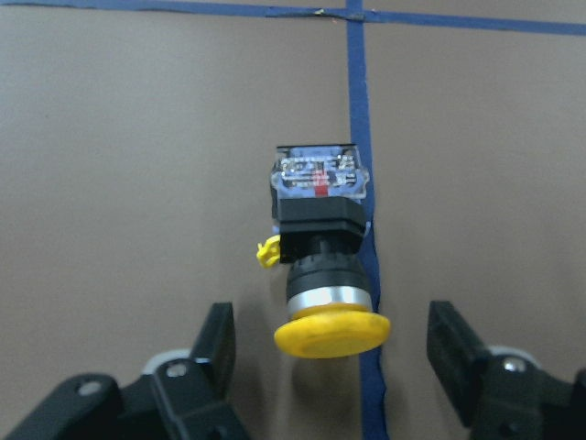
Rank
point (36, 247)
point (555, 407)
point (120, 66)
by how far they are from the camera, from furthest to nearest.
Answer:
point (120, 66) > point (36, 247) > point (555, 407)

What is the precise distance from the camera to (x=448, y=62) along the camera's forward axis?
23.3cm

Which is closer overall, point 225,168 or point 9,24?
point 225,168

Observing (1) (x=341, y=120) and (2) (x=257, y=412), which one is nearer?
(2) (x=257, y=412)

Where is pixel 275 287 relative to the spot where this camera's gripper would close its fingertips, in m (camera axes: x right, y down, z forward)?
(-0.022, -0.011, 0.012)

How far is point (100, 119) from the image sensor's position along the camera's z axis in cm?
20.3

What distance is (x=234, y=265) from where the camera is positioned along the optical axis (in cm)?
17.4

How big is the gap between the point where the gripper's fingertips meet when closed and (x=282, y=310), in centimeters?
2.0

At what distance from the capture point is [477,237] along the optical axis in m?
0.19

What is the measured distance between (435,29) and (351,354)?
0.617 feet

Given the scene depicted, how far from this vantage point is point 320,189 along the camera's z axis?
0.16 metres

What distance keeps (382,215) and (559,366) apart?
8.9 cm

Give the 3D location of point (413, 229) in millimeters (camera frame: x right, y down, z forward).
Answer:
(49, 5, 186)

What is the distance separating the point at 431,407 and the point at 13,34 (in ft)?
0.88

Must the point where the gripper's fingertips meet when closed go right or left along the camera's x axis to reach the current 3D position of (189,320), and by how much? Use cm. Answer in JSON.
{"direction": "left", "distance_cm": 5.4}

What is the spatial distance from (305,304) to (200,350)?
0.117 ft

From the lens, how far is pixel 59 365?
0.15 m

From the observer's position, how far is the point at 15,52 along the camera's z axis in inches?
8.63

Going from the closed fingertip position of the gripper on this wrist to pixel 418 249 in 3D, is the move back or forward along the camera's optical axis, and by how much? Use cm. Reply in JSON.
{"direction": "forward", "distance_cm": 2.2}

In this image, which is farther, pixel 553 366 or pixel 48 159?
pixel 48 159

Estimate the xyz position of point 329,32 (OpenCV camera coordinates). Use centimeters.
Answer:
(1.6, -10.3, 23.8)

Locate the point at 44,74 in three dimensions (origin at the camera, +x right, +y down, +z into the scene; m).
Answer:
(-0.128, -0.072, 0.214)

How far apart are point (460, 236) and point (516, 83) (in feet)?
0.34

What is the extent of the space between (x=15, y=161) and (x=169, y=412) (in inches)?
6.21

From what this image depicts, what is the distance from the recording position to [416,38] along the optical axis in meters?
0.24

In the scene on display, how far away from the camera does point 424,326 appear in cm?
16.7

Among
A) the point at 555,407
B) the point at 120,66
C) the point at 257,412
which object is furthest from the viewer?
the point at 120,66
